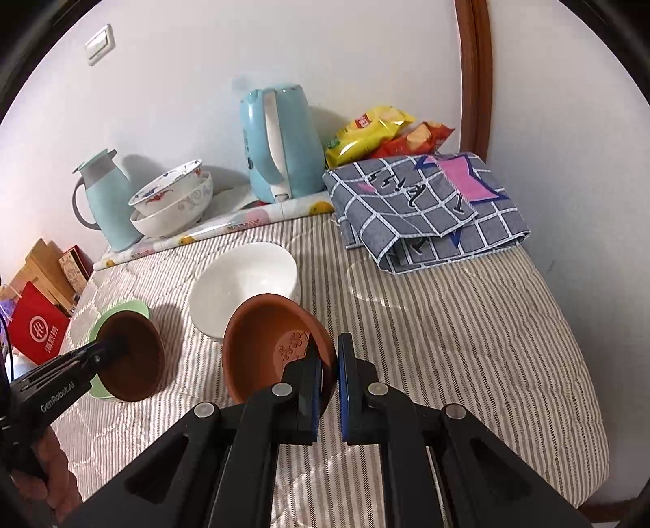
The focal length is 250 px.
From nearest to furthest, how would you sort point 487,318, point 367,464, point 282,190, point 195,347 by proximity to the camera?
point 367,464, point 487,318, point 195,347, point 282,190

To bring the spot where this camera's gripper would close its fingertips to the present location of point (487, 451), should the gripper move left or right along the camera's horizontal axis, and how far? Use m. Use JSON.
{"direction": "right", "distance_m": 0.042}

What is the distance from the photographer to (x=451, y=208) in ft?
1.011

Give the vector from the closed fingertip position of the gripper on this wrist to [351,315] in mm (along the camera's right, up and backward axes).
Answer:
(22, -5, -136)

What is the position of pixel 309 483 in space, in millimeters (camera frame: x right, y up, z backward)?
(-18, -175, -157)

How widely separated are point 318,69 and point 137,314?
0.506 meters

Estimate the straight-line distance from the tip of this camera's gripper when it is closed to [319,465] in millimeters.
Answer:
130

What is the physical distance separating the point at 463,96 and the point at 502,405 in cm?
60.4

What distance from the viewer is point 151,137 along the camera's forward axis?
399 millimetres

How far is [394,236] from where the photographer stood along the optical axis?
0.253 meters

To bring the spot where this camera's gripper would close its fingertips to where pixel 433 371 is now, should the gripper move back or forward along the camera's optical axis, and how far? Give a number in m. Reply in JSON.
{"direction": "forward", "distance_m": 0.081}

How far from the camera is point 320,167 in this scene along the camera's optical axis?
40.5 cm

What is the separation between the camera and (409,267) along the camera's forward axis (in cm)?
29.3

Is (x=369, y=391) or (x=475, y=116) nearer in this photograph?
(x=369, y=391)

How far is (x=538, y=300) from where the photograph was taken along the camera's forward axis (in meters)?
0.233

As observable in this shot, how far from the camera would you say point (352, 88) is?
0.403 m

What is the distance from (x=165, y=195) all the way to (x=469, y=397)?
0.518m

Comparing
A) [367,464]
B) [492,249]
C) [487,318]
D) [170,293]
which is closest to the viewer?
[367,464]

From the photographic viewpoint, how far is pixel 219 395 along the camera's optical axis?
0.719 ft

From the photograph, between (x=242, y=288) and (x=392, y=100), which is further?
(x=392, y=100)

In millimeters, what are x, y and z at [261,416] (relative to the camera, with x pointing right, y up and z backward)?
(-20, -40, -62)

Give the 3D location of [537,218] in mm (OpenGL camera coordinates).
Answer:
(401, 113, -351)

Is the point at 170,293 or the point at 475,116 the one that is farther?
the point at 475,116

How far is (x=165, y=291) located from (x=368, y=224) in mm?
320

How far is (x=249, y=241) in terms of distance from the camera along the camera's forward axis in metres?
0.376

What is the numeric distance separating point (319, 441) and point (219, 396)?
11.4 centimetres

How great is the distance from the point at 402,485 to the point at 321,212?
37.7cm
